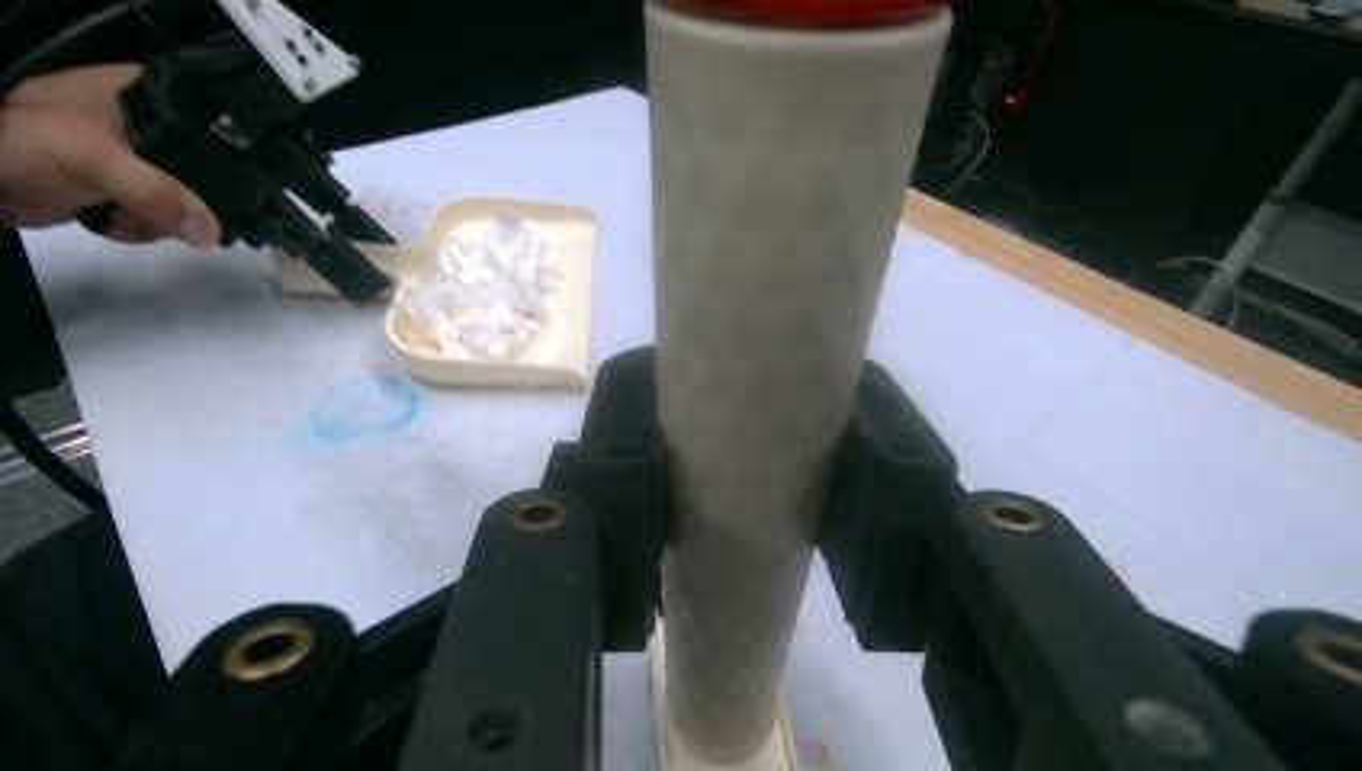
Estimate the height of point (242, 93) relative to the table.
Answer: approx. 121mm
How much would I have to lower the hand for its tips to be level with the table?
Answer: approx. 162mm
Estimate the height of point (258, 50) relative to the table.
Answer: approx. 143mm
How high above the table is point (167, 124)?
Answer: approx. 112mm
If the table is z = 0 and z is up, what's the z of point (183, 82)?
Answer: approx. 124mm
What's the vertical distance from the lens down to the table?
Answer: approx. 240mm
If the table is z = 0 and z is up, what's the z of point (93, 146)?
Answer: approx. 103mm
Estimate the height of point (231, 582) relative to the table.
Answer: approx. 0mm
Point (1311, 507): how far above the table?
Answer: approx. 0mm
